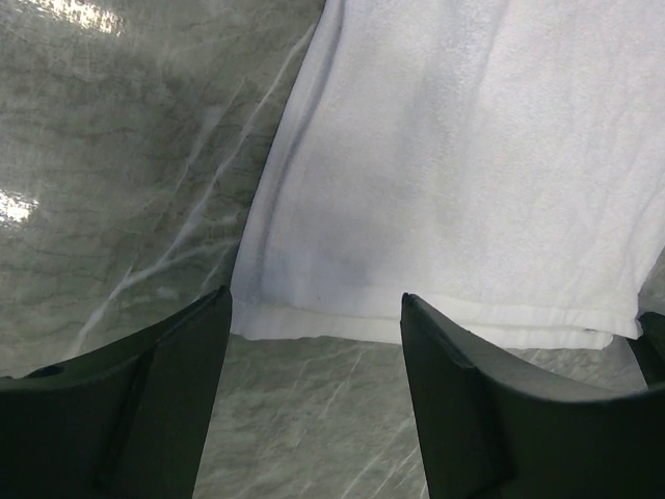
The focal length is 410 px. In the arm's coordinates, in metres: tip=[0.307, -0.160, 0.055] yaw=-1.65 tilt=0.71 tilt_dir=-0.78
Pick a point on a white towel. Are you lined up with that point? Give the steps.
White towel: pixel (468, 158)
Spot straight below the gripper: (274, 263)
Offset right in the picture: about 0.106 m
Offset up in the picture: about 0.042 m
Picture right, in the arm's axes = (cos(yaw), sin(yaw)) = (cos(-1.65), sin(-1.65)) = (-0.079, -0.997)
Picture up, in the arm's axes = (-sin(yaw), cos(yaw)) = (0.997, -0.079)
Move = offset right * picture right + offset up * picture up = 0.106 * (-0.079, -0.997) + 0.042 * (0.997, -0.079) = (0.034, -0.109) m
Target = tip + move = (0.307, -0.160) + (0.034, -0.109) = (0.341, -0.269) m
Distance to move = sqrt(0.034^2 + (-0.109)^2) = 0.114 m
Lined up (within 0.02 m)? 0.114 >= 0.02, so no
